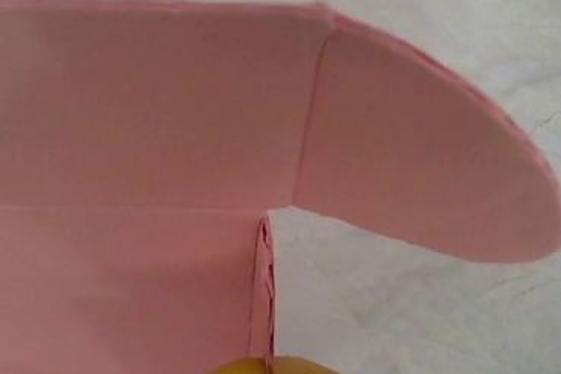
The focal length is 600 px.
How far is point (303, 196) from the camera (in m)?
0.106
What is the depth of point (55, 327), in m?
0.144
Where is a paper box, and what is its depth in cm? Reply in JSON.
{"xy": [29, 186], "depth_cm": 10.6}
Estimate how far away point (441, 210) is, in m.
0.103
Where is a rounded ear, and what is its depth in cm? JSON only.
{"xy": [411, 158], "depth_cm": 9.7}
